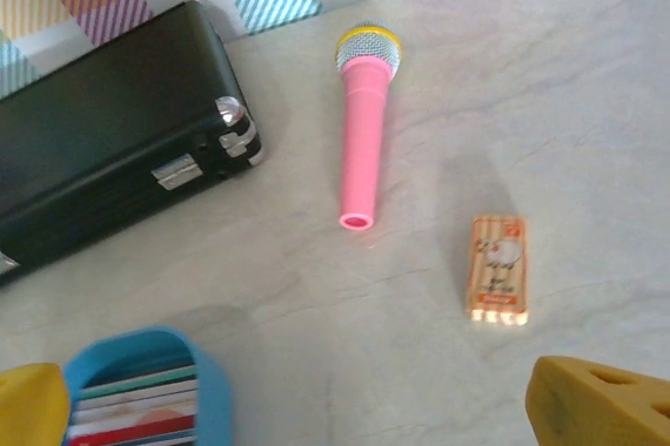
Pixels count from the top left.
Question: how far in front of the tool tip is the pink microphone, along the approach
Roughly is fine.
Answer: 25 cm

Question: How much further along its pointing direction must the tool tip go to reach the level of the tray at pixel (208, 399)? Roughly is fine.
Answer: 10 cm

Question: which way in the cam pic up or down so the jaws face the tray
Answer: down

Question: Give the depth of the black case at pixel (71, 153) relative to the camera. Roughly is fine.
Answer: 36 cm

Question: Measure how far the small orange packet is from the gripper's fingertips. Roughly is fine.
Answer: 19 cm

Question: left or right to line up w/ the pink microphone?
Answer: right

